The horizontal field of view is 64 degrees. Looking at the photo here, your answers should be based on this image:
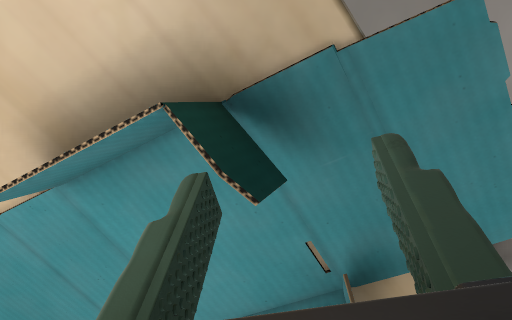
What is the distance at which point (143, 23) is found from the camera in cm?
22.0

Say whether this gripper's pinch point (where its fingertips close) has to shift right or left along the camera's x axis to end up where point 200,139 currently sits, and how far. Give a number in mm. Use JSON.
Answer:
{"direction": "left", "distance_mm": 38}

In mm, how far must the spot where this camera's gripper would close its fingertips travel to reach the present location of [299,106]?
93

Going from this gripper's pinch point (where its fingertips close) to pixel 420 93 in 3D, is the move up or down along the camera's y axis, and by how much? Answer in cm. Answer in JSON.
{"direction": "up", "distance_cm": 4.3}

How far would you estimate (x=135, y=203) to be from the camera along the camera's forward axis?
0.290 meters

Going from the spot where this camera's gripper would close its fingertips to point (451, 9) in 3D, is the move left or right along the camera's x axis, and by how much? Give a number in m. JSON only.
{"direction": "right", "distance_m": 0.082}

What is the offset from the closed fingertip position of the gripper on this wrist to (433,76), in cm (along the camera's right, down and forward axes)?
(8.2, -5.2, 6.7)

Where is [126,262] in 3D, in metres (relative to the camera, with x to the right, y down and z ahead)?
(-0.104, 0.082, 0.327)

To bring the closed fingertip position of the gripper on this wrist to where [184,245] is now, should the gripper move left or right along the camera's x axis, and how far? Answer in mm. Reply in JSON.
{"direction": "left", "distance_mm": 34}

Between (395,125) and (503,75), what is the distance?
6.0cm

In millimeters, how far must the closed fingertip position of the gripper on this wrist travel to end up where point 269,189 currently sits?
50

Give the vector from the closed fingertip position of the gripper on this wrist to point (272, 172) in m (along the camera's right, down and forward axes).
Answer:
(-0.004, 0.000, 0.069)

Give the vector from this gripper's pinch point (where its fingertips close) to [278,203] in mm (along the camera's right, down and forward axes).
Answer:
(2, 23, 127)

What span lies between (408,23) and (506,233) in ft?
0.548

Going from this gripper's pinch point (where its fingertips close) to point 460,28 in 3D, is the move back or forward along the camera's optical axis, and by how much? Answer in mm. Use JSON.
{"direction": "forward", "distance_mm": 52}

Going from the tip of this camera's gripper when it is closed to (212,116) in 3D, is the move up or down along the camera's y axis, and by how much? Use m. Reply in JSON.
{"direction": "up", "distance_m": 0.029}

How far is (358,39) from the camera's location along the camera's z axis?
216 mm

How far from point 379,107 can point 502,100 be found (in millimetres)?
65

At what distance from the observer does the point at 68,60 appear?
23.6 cm

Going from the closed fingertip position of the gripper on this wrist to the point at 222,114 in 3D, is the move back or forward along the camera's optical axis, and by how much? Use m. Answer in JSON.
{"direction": "forward", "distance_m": 0.073}
